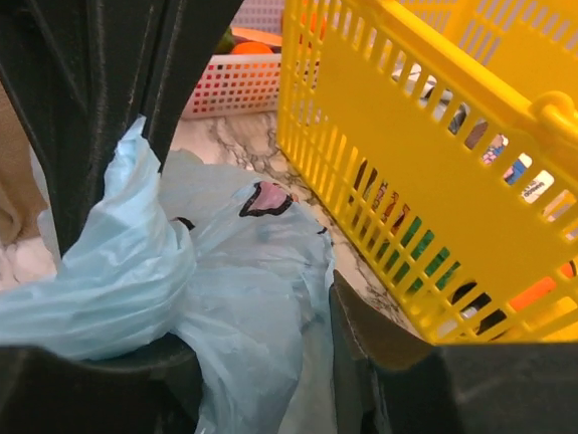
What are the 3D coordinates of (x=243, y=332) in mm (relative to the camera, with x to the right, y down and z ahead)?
(-12, 30, 101)

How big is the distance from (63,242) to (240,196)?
59 mm

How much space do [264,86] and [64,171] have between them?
1.410 ft

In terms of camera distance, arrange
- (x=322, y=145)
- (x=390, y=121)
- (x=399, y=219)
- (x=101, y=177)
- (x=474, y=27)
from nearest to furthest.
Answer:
(x=101, y=177), (x=390, y=121), (x=399, y=219), (x=322, y=145), (x=474, y=27)

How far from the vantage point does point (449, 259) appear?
0.30 meters

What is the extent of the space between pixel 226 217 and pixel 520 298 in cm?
23.0

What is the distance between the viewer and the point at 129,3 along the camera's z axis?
8.2 centimetres

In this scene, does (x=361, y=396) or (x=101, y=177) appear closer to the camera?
(x=361, y=396)

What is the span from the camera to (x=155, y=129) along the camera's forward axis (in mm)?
92

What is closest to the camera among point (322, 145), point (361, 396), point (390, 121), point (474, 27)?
point (361, 396)

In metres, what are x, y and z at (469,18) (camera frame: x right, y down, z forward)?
(0.238, -0.261, 0.513)

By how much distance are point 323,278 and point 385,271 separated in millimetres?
269

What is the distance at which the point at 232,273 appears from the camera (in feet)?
0.38

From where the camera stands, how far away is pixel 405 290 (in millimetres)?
364

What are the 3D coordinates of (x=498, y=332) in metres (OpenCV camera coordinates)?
(0.153, 0.084, 0.279)

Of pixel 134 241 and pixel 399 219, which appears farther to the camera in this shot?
pixel 399 219

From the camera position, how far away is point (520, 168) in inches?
9.29

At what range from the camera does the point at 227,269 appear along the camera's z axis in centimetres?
11.7

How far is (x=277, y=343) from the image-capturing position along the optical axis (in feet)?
0.34

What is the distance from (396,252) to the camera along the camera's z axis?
364 mm

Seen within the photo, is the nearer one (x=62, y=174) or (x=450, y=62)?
(x=62, y=174)

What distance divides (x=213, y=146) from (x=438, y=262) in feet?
0.99
